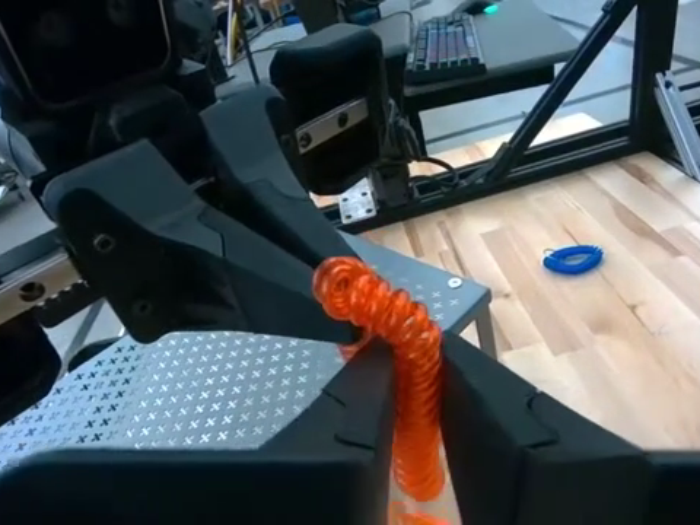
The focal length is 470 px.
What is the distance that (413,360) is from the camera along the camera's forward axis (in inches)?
3.67

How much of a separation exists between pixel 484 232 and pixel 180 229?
1.651 feet

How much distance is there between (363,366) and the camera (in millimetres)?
84

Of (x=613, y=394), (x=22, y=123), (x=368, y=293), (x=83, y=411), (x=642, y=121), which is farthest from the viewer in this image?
(x=642, y=121)

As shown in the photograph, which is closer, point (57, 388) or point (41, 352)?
point (41, 352)

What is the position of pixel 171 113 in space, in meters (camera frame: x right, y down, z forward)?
(-0.053, -0.044, 0.142)

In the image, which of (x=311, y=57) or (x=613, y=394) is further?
(x=613, y=394)

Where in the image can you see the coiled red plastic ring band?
(384,314)

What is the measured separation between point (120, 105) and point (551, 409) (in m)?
0.138

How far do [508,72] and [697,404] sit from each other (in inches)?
26.89

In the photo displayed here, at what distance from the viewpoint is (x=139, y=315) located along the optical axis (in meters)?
0.139

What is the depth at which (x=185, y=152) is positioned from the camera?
0.475 ft

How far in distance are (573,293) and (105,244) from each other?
0.438 meters

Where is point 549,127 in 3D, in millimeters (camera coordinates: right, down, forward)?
(315, -214, 732)

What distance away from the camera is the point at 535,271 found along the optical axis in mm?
496

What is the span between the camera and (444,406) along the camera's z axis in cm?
9.3

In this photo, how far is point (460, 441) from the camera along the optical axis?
8.4 cm

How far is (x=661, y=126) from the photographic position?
58.6cm
